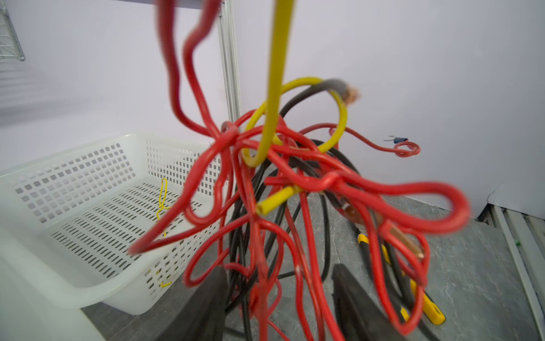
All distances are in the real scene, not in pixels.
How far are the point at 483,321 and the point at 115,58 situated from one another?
74.5cm

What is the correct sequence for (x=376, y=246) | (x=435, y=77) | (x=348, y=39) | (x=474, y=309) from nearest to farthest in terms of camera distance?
(x=376, y=246) → (x=474, y=309) → (x=435, y=77) → (x=348, y=39)

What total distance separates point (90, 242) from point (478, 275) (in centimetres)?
59.8

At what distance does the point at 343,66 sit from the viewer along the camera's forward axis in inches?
18.04

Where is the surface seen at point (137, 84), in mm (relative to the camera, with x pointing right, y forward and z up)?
(-337, 463, 188)

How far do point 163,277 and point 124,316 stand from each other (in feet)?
0.237

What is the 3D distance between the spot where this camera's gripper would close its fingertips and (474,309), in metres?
0.312

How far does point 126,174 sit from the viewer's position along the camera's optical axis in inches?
17.25

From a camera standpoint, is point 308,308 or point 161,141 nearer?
point 308,308

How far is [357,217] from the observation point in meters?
0.087

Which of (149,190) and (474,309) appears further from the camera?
(149,190)

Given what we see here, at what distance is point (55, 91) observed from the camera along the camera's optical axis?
36.3 cm

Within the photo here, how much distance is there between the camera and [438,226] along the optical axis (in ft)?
0.281

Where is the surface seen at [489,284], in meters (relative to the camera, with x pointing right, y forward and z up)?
(0.297, 0.266, -0.152)

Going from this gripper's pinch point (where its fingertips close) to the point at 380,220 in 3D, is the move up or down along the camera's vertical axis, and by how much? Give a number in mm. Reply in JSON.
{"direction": "up", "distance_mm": 30}

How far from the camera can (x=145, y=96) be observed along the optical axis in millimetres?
484

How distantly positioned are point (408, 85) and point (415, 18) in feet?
0.367

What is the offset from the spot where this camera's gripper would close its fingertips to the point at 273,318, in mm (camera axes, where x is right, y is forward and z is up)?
(-2, 137, -120)

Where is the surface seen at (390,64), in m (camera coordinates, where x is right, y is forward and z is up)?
(0.243, 0.407, 0.204)

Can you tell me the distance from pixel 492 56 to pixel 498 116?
0.099 meters

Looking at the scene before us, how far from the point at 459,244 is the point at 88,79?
2.486 ft

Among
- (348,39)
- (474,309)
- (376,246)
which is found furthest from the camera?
(348,39)

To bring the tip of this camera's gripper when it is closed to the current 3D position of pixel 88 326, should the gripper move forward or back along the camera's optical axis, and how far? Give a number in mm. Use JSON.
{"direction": "forward", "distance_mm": 41}

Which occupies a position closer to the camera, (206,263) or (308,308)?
(308,308)

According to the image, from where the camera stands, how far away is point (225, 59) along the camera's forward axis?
62.2 centimetres

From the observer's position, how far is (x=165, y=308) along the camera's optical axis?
0.785 feet

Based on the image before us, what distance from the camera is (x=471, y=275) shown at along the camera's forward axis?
276 mm
